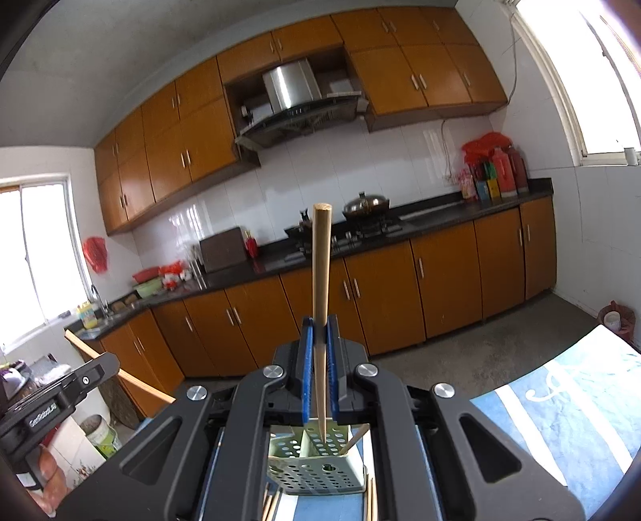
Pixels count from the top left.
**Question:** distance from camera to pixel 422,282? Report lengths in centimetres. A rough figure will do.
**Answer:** 134 centimetres

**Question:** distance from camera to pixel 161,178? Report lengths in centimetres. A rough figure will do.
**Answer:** 157 centimetres

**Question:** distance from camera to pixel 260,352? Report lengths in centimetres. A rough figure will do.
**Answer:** 156 centimetres

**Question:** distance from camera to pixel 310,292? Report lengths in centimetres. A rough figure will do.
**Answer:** 142 centimetres

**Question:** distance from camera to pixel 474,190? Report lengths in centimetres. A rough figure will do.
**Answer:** 158 centimetres

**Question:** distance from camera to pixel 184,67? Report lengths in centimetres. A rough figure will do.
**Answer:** 139 centimetres

